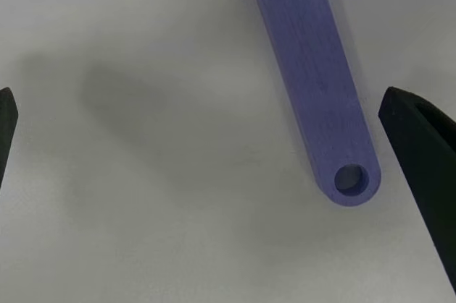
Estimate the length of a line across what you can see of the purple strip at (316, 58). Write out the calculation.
Actual size ~ 1.9 cm
Edge pixels: (280, 71), (343, 50)
Size in pixels = sqrt((343 - 280)**2 + (71 - 50)**2) = 66 px
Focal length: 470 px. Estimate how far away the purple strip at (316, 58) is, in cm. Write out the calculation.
Depth = focal length * actual size / size in pixels = 470 * 1.9 / 66 = 13.5 cm
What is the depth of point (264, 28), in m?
0.140
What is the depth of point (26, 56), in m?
0.145
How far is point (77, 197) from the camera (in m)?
0.151
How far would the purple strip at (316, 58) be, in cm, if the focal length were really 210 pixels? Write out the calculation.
Depth = focal length * actual size / size in pixels = 210 * 1.9 / 66 = 6.0 cm
